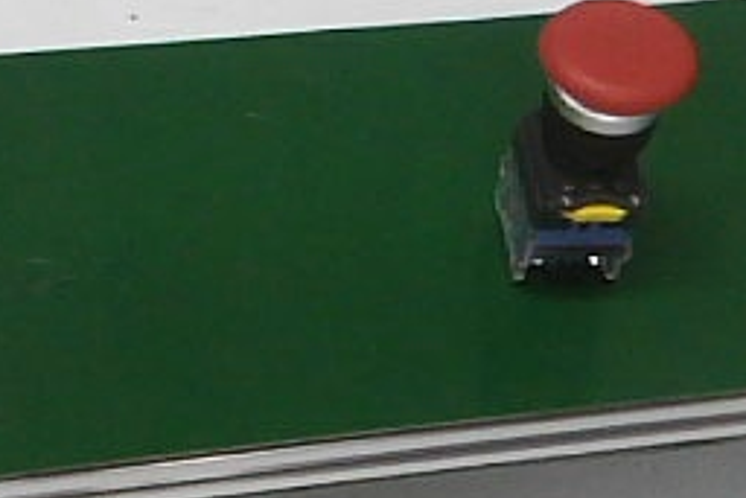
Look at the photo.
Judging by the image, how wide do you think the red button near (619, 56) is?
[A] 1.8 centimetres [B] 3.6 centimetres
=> B
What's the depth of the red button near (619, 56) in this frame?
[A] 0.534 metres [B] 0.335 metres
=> B
